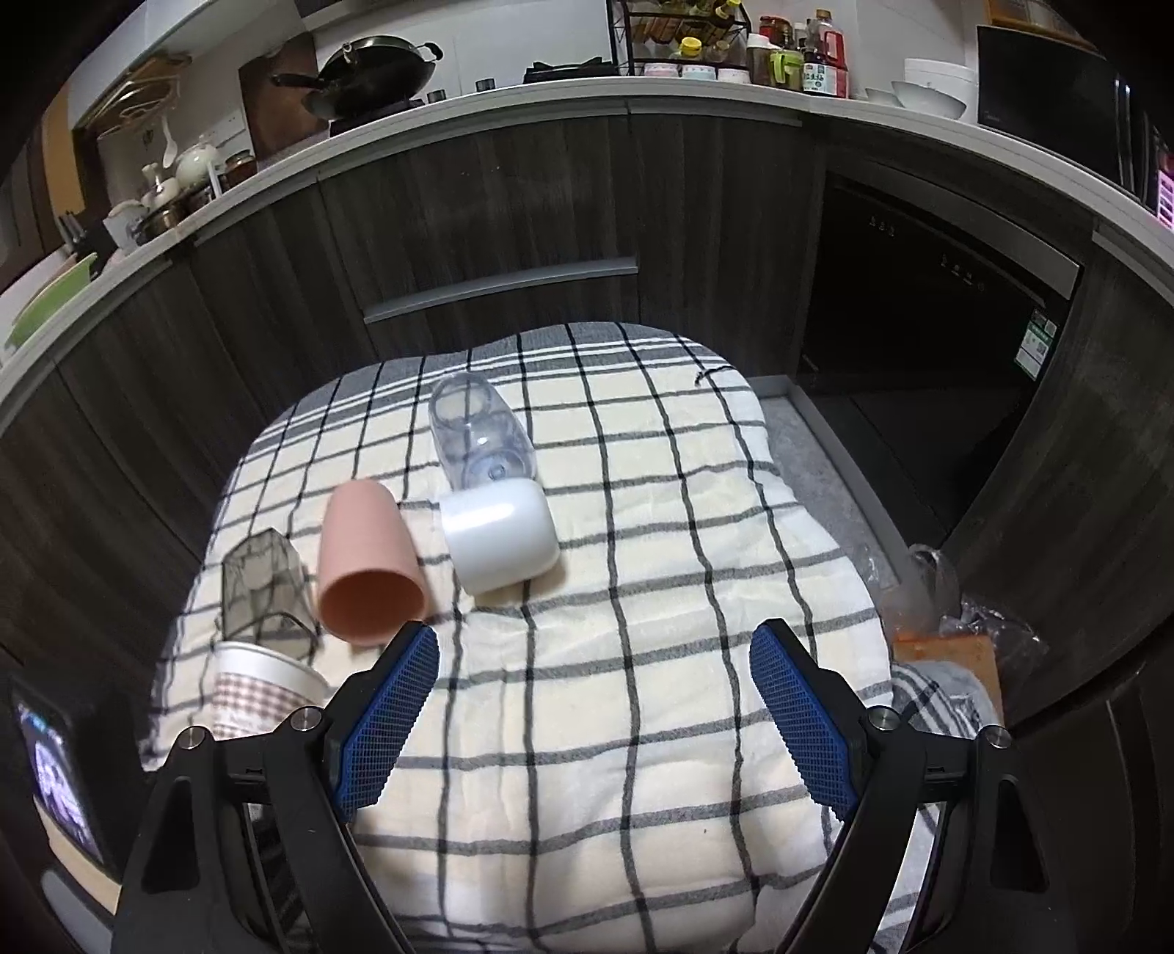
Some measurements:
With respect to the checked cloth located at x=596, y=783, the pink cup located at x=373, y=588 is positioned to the left in the frame.
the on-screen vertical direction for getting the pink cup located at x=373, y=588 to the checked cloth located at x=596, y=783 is down
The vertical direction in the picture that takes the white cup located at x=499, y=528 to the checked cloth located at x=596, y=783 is down.
